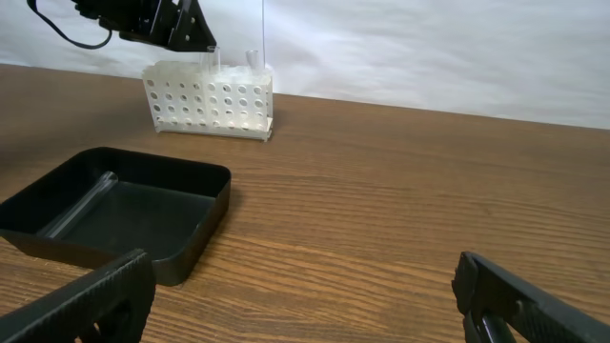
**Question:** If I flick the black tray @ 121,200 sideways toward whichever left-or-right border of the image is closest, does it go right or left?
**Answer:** left

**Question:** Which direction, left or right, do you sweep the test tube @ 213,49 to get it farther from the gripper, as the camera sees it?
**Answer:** left

